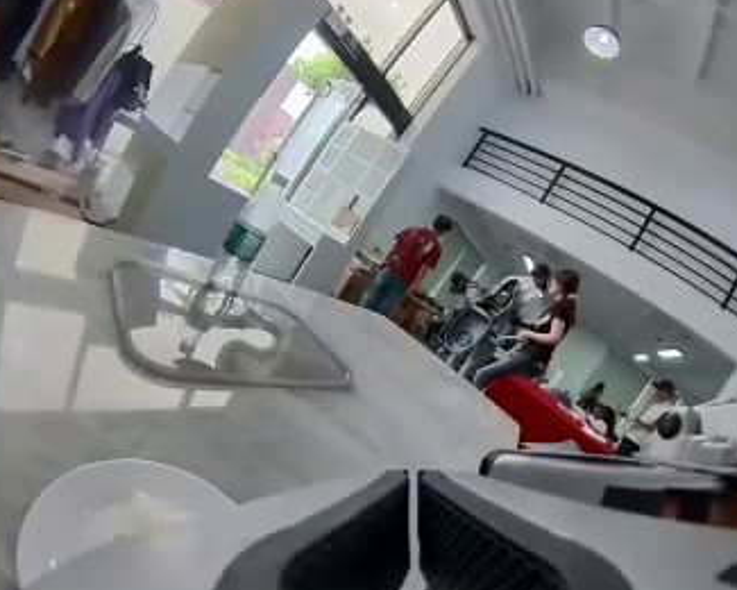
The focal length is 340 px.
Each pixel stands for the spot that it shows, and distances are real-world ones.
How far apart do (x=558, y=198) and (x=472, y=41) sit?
2.771 meters

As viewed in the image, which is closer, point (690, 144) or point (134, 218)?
point (134, 218)

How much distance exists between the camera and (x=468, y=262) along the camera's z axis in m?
6.957

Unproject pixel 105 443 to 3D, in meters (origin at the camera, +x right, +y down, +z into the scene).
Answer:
(-0.199, 0.109, 0.215)

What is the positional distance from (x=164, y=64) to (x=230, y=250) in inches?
117.11

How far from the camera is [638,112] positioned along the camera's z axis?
407.7 centimetres

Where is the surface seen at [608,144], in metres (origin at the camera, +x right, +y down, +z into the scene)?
(3.646, -2.375, 4.281)

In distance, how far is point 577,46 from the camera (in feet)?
14.607

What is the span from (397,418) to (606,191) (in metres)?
5.293

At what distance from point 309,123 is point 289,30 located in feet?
8.872

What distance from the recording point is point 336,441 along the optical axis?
1.321 feet

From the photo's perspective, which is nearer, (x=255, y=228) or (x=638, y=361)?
(x=255, y=228)

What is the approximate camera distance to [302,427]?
388 millimetres

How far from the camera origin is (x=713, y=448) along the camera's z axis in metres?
0.113

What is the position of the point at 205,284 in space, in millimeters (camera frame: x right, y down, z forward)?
(-282, -18, 572)

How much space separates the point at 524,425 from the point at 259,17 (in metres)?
2.539

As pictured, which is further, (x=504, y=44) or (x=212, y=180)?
(x=504, y=44)

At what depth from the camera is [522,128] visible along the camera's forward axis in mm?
5047

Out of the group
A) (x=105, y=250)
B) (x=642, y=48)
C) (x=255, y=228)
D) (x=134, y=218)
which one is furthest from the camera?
(x=642, y=48)

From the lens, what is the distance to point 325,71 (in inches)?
154.79

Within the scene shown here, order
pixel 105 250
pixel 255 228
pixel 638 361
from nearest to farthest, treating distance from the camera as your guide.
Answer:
pixel 105 250 < pixel 255 228 < pixel 638 361

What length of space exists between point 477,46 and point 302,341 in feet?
18.450

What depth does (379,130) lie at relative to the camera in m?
4.554
